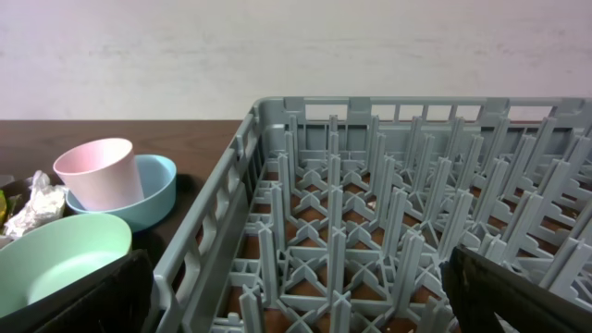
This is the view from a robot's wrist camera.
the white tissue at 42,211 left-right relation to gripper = left
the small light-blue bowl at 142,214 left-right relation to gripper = left
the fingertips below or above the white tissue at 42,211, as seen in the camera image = below
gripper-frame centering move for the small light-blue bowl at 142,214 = left by 0.170 meters / down by 0.117 meters
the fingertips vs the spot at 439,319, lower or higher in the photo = higher
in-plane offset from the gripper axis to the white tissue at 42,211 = left by 0.297 meters / down by 0.124 meters
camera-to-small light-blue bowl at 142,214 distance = 0.334 meters
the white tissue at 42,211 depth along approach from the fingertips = 0.222 meters
